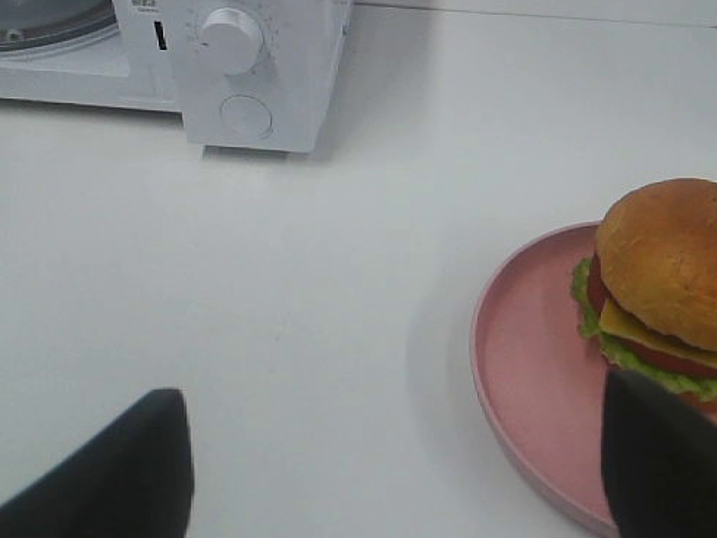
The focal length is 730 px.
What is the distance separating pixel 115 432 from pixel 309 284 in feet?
1.20

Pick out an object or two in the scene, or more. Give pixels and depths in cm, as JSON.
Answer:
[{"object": "microwave", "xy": [254, 46], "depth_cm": 44.5}, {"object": "plate", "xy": [532, 384], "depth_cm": 40.9}, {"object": "burger", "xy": [695, 287], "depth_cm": 34.9}]

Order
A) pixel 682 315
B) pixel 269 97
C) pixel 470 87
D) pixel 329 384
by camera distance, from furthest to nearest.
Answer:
pixel 470 87, pixel 269 97, pixel 329 384, pixel 682 315

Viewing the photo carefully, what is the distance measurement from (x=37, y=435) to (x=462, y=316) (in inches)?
9.58

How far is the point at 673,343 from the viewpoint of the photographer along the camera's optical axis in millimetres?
377

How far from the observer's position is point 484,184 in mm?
529

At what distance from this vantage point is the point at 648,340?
0.38 meters

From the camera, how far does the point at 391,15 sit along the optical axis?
68.2 centimetres

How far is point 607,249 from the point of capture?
0.39 meters

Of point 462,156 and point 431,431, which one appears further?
point 462,156

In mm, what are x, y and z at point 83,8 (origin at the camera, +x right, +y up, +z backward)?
(-219, 208, -591)

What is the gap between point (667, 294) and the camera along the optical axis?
14.00 inches

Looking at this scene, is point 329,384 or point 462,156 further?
point 462,156

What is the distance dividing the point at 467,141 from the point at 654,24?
0.858 ft

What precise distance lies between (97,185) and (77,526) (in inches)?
18.88

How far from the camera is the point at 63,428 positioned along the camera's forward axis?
0.40 metres

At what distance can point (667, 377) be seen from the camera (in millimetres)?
386

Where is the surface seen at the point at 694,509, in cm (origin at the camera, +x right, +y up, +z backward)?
(4.1, -2.9, -9.0)
